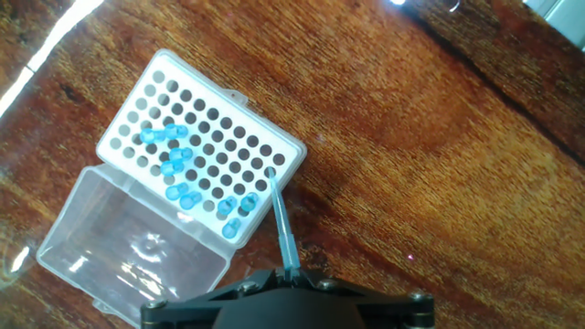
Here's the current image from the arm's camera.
Input: What's the camera depth reading for the spot at (79,219)? (Unit: cm) Leave out the unit.
Output: 31.5
Input: Depth to the spot at (309,30), please. (Unit: cm) Leave out the unit.
Output: 31.6
Input: Looking at this photo, what's the depth of the spot at (390,96)? (Unit: cm) Leave out the unit.
Output: 31.9
Input: Out of the spot at (171,107) and the spot at (35,166), which is closer in?
Output: spot at (171,107)
Input: please estimate depth for the spot at (441,245)
(Unit: cm) Leave out the unit.
Output: 32.7
Input: What is the distance between the camera and the spot at (482,315)? (Unit: cm) Leave out the unit.
Output: 33.0
Input: Using depth, how far is the spot at (309,30) from the spot at (441,245)? (Unit: cm) Leave out the unit.
Output: 19.7
